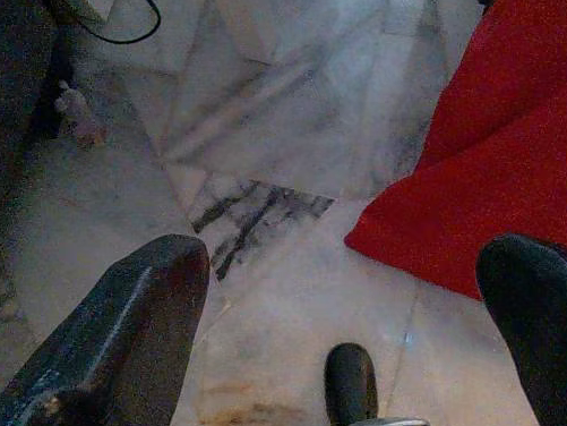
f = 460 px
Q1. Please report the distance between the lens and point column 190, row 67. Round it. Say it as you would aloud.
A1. Seventy-four centimetres

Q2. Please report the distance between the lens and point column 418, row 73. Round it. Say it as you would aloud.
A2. Sixty-nine centimetres

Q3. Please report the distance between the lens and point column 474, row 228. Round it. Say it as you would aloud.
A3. Forty-nine centimetres

